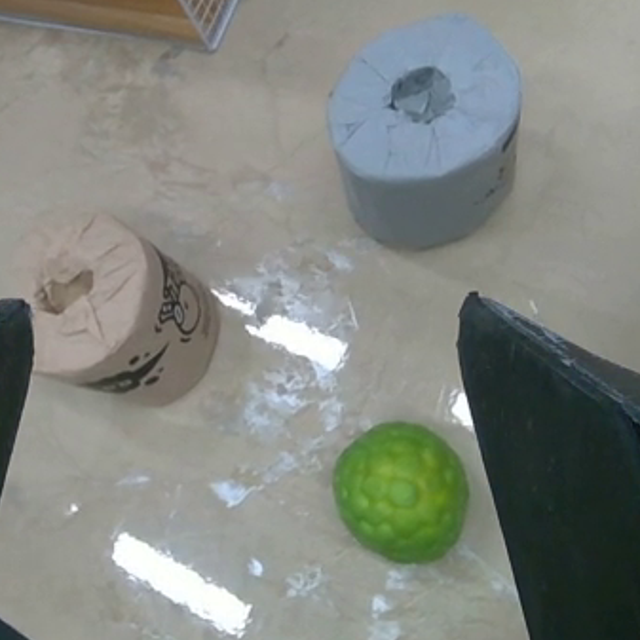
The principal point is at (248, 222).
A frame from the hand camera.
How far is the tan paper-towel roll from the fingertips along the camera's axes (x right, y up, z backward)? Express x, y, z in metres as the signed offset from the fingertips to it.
[-0.068, -0.039, -0.273]
